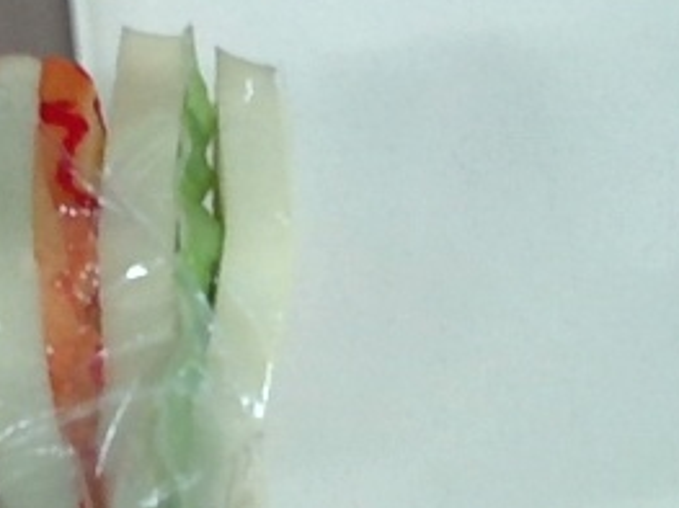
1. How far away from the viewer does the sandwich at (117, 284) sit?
14.5 centimeters
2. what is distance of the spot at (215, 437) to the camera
14.0 centimeters
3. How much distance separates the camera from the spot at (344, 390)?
30.4 centimeters
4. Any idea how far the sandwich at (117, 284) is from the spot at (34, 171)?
2.3 centimeters
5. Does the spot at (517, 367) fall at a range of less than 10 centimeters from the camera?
nope
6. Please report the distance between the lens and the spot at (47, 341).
13.9 centimeters
